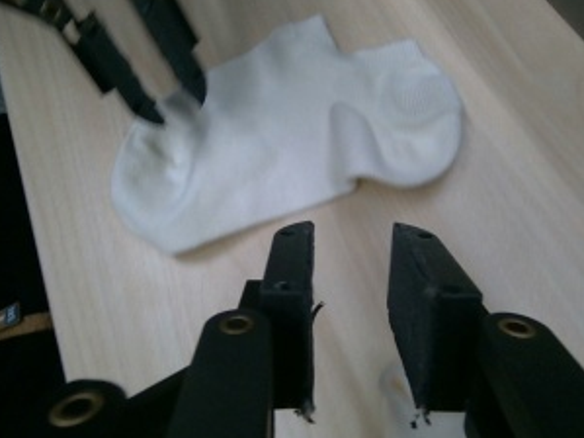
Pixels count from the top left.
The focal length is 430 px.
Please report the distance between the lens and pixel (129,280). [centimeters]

18.1 cm.

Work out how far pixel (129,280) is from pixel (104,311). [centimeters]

1.6 cm.

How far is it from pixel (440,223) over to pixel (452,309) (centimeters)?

10.1 cm.

